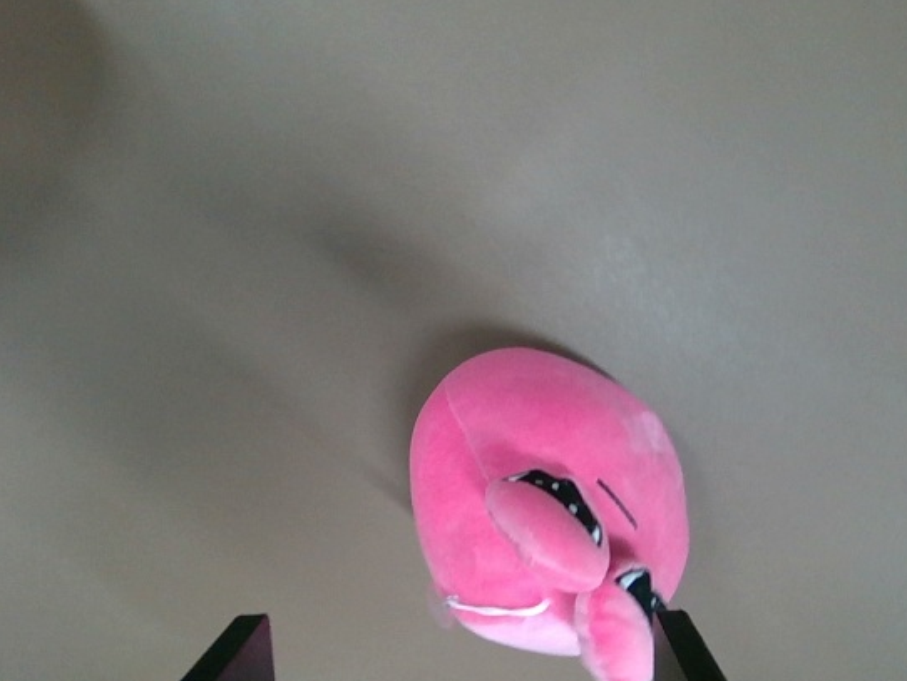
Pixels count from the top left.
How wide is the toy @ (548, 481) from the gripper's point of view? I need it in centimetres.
17.1 cm
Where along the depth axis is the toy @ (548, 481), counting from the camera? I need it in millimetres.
301 mm
